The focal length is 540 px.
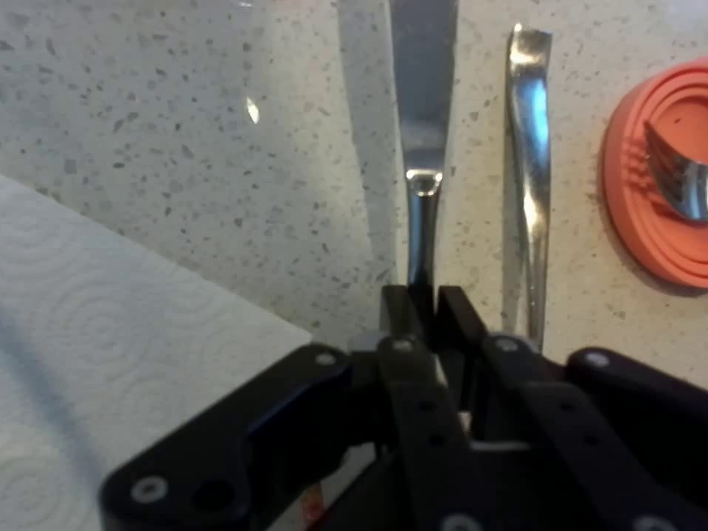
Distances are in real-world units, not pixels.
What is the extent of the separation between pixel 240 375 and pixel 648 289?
168 mm

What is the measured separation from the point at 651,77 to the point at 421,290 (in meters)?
0.143

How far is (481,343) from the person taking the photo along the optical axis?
0.438ft

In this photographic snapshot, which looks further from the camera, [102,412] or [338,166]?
[338,166]

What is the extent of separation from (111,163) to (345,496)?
0.121 m

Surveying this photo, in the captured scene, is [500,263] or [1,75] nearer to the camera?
[1,75]

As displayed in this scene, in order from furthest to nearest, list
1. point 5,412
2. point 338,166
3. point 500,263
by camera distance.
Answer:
point 500,263, point 338,166, point 5,412

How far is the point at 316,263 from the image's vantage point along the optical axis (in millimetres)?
178

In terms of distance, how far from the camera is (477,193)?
200 millimetres

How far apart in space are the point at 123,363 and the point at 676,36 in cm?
25.2

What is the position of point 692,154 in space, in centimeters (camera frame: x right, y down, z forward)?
(14.0, -4.6, 23.3)

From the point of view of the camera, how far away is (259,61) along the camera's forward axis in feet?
0.570

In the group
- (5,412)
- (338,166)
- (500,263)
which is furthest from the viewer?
(500,263)

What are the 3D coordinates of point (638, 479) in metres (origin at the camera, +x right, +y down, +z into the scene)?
(0.040, 0.031, 0.080)

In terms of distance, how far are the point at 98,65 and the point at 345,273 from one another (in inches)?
3.90

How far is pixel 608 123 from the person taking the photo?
22.2 cm

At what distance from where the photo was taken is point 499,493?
0.086 meters

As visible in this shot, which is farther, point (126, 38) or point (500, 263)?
point (500, 263)

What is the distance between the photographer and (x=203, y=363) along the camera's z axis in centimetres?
16.3

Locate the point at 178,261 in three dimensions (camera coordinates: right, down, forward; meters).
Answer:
(-0.054, -0.001, 0.163)

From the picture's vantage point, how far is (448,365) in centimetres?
15.6

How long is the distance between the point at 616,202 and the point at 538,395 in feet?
0.451

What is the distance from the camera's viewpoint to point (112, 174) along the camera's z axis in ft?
0.515
